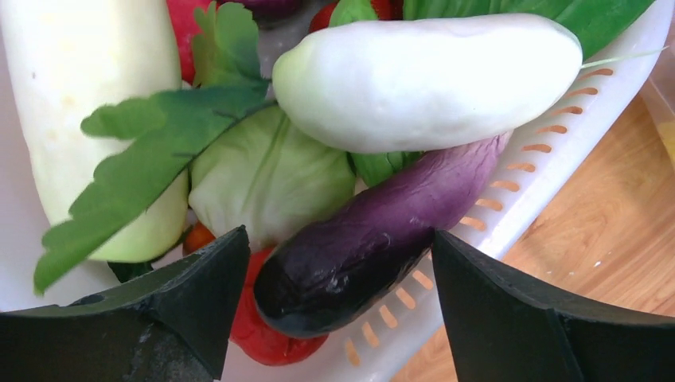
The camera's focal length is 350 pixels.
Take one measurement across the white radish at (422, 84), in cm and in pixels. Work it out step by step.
Physical size ~ 12.5 cm
Edges: (274, 92), (576, 76)
Size in pixels = sqrt((576 - 274)**2 + (92 - 76)**2) = 302 px
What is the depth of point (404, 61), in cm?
12.5
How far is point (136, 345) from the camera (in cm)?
6.7
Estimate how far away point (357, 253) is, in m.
0.137
